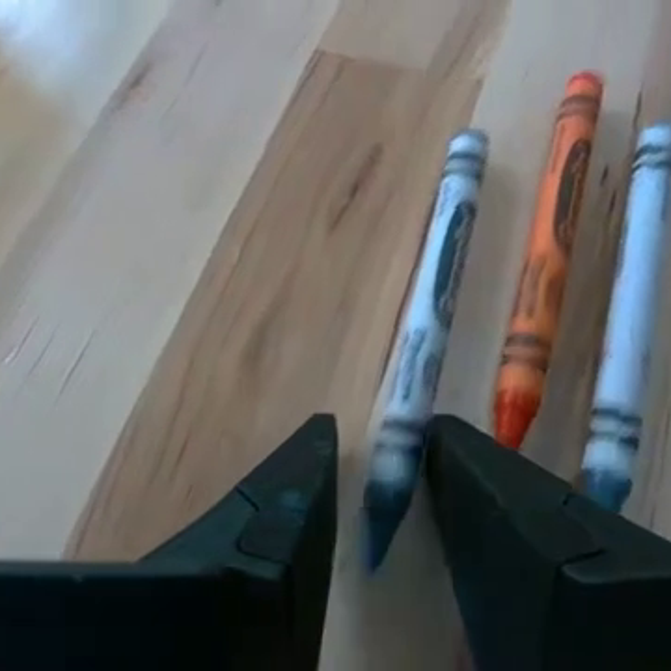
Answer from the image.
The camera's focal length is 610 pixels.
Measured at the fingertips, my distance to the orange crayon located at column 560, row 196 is 0.062 metres.
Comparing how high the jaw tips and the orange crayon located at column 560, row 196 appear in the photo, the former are lower.
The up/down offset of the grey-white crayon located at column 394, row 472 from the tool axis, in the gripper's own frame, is 0.002 metres down.
